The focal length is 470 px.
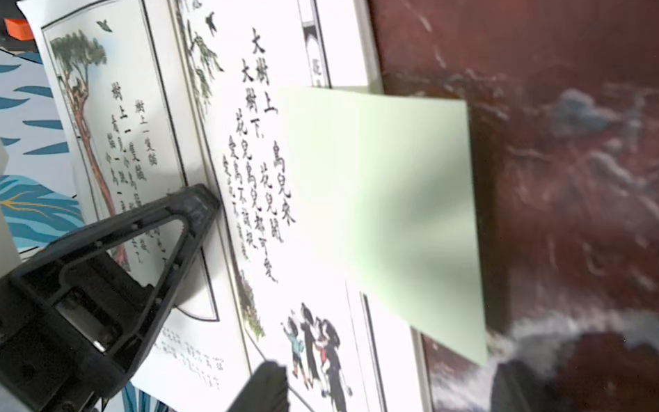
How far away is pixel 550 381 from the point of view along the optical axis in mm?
91

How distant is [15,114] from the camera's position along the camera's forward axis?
79.2 cm

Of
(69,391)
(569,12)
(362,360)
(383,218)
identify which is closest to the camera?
(569,12)

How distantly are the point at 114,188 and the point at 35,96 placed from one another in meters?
0.638

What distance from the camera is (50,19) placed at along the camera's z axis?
0.941 ft

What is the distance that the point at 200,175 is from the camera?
239mm

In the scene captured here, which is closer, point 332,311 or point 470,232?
point 470,232

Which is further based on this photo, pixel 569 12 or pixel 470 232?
pixel 470 232

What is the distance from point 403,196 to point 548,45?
0.046 m

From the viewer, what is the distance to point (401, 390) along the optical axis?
13.6 cm

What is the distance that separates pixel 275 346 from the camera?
0.708 feet

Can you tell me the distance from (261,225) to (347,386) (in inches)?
2.41

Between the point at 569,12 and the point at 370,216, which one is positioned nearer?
the point at 569,12

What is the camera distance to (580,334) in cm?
8.1

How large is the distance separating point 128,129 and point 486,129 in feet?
0.728

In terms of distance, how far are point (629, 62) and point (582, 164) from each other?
0.017 meters

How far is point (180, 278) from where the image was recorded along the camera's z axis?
0.240 metres

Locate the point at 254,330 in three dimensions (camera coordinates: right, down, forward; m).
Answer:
(-0.033, 0.052, 0.238)

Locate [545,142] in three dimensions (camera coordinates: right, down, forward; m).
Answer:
(0.036, -0.010, 0.073)

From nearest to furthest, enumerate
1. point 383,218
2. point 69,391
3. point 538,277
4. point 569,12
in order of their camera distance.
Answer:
1. point 569,12
2. point 538,277
3. point 383,218
4. point 69,391

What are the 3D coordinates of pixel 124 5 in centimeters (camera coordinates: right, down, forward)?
(-9.8, -9.1, 22.9)

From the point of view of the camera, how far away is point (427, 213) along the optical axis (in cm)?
9.9

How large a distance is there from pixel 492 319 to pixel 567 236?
0.095 feet
